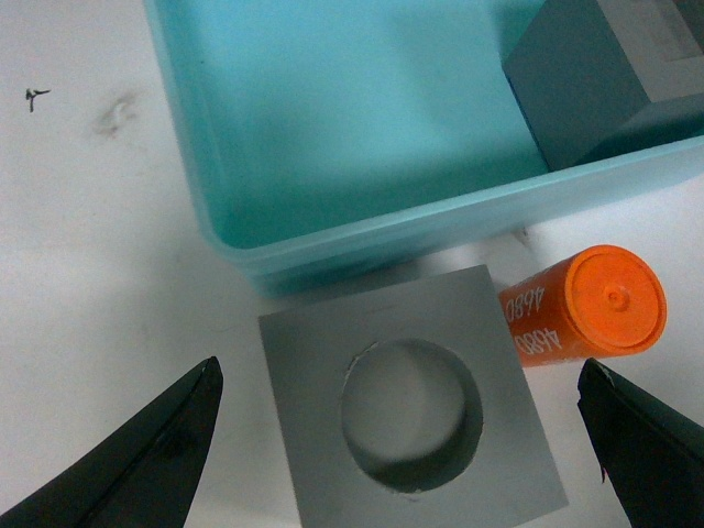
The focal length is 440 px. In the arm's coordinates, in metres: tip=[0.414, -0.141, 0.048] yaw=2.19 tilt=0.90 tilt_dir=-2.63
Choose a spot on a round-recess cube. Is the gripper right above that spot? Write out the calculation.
Round-recess cube: pixel (408, 413)
Where the gripper would land: (353, 386)
Error right in the picture ≈ 0.019 m
Error up in the picture ≈ -0.008 m
Picture right, in the arm's axes = (cos(yaw), sin(yaw)) = (cos(2.19), sin(2.19)) = (-0.580, 0.814)
Picture up, in the arm's axes = (-sin(yaw), cos(yaw)) = (-0.814, -0.580)
Move = error right * picture right + error up * picture up = 0.019 * (-0.580, 0.814) + (-0.008) * (-0.814, -0.580) = (-0.005, 0.020) m
Goal = tip + move = (0.414, -0.141) + (-0.005, 0.020) = (0.409, -0.121) m
Distance to move = sqrt((-0.005)^2 + 0.020^2) = 0.021 m
Lined up (within 0.02 m)? 0.021 >= 0.02, so no
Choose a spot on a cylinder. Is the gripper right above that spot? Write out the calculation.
Cylinder: pixel (589, 307)
Where the gripper would land: (353, 386)
Error right in the picture ≈ 0.091 m
Error up in the picture ≈ 0.032 m
Picture right, in the arm's axes = (cos(yaw), sin(yaw)) = (cos(2.19), sin(2.19)) = (-0.580, 0.814)
Picture up, in the arm's axes = (-sin(yaw), cos(yaw)) = (-0.814, -0.580)
Move = error right * picture right + error up * picture up = 0.091 * (-0.580, 0.814) + 0.032 * (-0.814, -0.580) = (-0.079, 0.056) m
Goal = tip + move = (0.414, -0.141) + (-0.079, 0.056) = (0.335, -0.085) m
Distance to move = sqrt((-0.079)^2 + 0.056^2) = 0.097 m
Lined up (within 0.02 m)? 0.097 >= 0.02, so no
